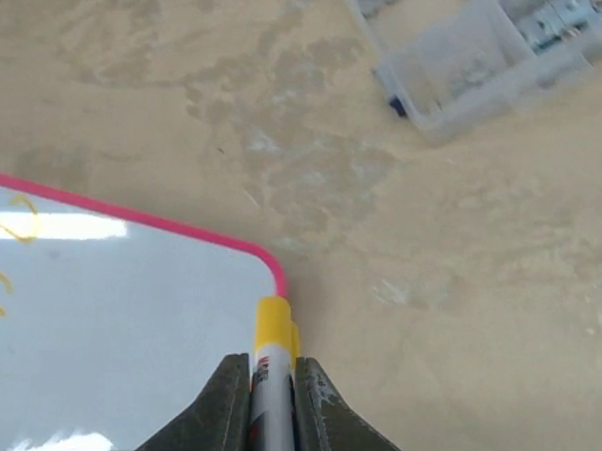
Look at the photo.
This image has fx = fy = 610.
Looking at this photo, is the surface at column 421, row 313 farther from the camera than the surface at column 193, row 447? Return JSON.
=> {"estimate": true}
What's the length of the vector from the surface at column 421, row 313 to the surface at column 562, row 73 in centimetres? Return JSON.
=> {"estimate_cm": 15.4}
Say how much deeper the surface at column 310, row 140 sits than the surface at column 140, row 305. Give it in centimetres. Return JSON.
=> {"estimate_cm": 7.8}
closer one? the surface at column 313, row 67 / the surface at column 467, row 91
Return JSON.
=> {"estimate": "surface at column 467, row 91"}
Distance, the surface at column 140, row 305 to the surface at column 310, row 140 in centimetres? Return JSON.
=> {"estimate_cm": 15.3}
How far away does the surface at column 562, row 73 sit from the point where this was shot in centimetres? Return JSON.
=> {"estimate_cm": 34.4}
Tell me the distance between the surface at column 193, row 447 and the surface at column 313, row 67. Give it in centimetres. Return JSON.
=> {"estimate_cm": 34.9}
